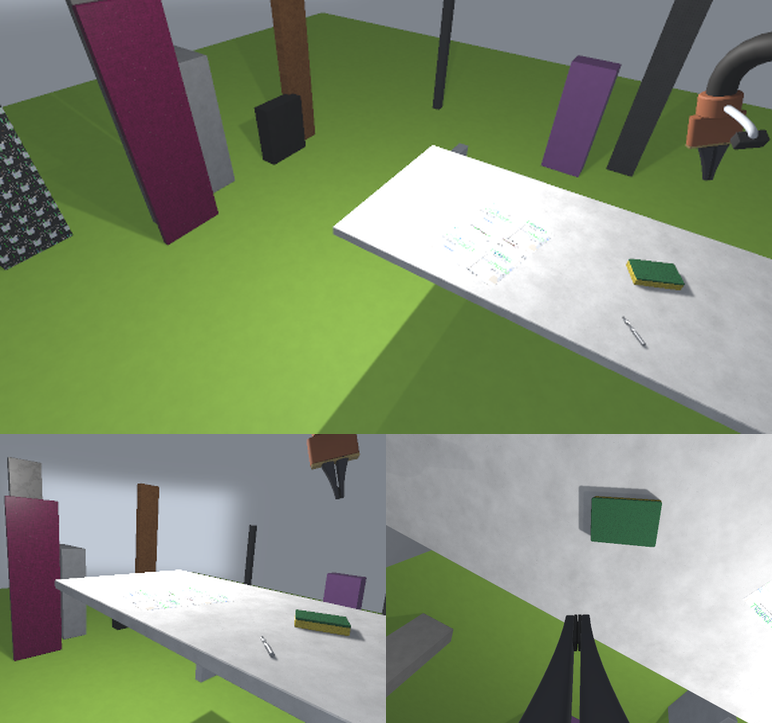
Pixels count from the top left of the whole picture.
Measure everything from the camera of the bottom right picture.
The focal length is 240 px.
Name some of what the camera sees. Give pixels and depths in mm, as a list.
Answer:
- sponge [624,520]: 392 mm

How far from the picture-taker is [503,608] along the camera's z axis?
5.943 feet

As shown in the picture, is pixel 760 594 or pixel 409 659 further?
pixel 409 659

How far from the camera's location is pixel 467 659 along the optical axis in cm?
218.7

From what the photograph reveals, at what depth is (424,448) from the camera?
46.6cm

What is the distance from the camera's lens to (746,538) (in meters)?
0.372

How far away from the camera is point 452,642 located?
84.40 inches

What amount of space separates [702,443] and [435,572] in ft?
6.400

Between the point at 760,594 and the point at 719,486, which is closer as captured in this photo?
the point at 719,486

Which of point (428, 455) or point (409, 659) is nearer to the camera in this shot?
point (428, 455)

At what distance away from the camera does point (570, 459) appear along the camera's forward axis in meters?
0.402

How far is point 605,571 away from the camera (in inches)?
18.34

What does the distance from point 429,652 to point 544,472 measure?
6.422ft

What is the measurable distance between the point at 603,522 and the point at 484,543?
0.871 feet

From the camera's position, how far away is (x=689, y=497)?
14.69 inches

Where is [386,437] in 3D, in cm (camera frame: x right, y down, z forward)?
(-35.0, -25.8, 47.7)

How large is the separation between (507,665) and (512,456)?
6.494 ft

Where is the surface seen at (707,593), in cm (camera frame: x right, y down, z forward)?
(24.1, 2.8, 42.6)
